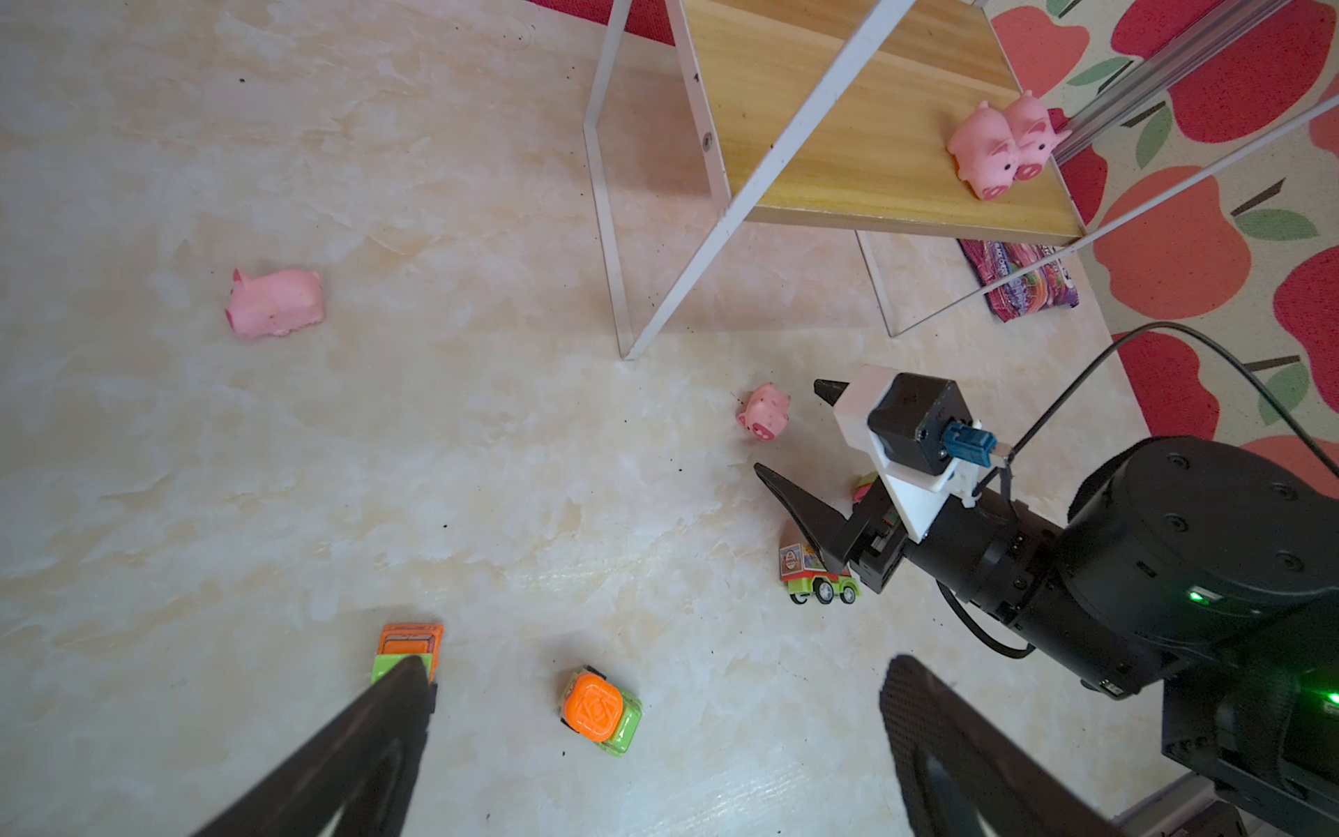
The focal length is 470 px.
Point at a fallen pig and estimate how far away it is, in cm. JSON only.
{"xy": [276, 300], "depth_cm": 25.7}
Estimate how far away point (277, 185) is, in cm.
30.0
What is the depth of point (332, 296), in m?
0.29
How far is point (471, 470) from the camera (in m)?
0.29
